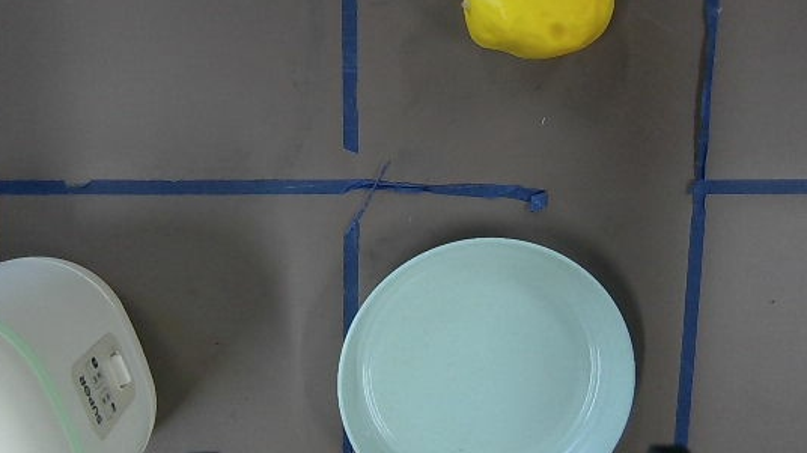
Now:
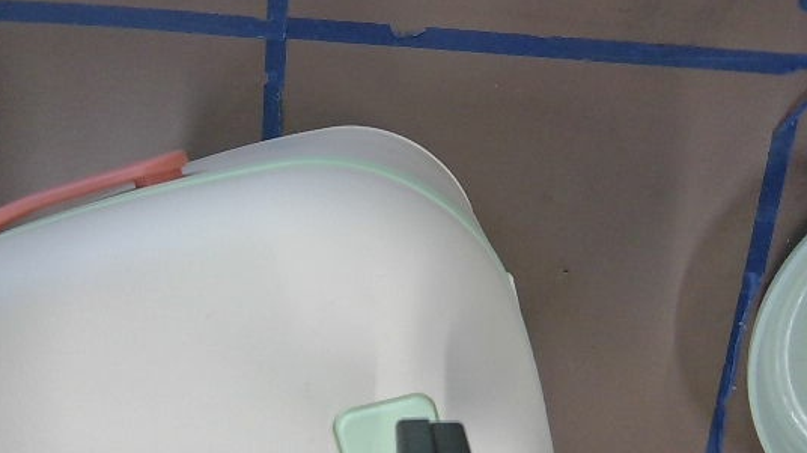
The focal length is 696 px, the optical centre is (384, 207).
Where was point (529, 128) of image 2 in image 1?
[173, 244]
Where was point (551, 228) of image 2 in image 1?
[201, 313]
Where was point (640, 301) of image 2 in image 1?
[274, 361]
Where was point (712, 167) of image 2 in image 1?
[307, 261]
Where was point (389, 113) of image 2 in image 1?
[71, 241]
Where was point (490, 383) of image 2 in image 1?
[0, 428]
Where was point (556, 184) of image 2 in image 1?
[199, 282]
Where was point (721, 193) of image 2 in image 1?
[316, 278]
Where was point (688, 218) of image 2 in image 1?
[297, 298]
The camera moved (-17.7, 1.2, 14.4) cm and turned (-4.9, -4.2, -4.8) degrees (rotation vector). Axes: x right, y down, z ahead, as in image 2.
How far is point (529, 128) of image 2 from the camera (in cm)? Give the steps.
In image 1: (173, 244)
Lens distortion: small
Without the rotation = (173, 244) rotated by (4.9, 4.2, 4.8) degrees = (228, 169)
Disparity in x = 228 - 529 = -301 px
Pixels from centre = 228 - 384 = -156 px
Depth = (focal length * move right - pixels from centre * move ahead) / disparity = (696 * (-17.7) - (-156) * 14.4) / (-301) = (-12319.2 - (-2246.4)) / (-301) = -10072.8 / (-301) = 33.5 cm
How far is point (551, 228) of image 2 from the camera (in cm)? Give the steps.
In image 1: (201, 313)
Lens distortion: small
Without the rotation = (201, 313) rotated by (4.9, 4.2, 4.8) degrees = (250, 238)
Disparity in x = 250 - 551 = -301 px
Pixels from centre = 250 - 384 = -134 px
Depth = (focal length * move right - pixels from centre * move ahead) / disparity = (696 * (-17.7) - (-134) * 14.4) / (-301) = (-12319.2 - (-1929.6)) / (-301) = -10389.6 / (-301) = 34.5 cm
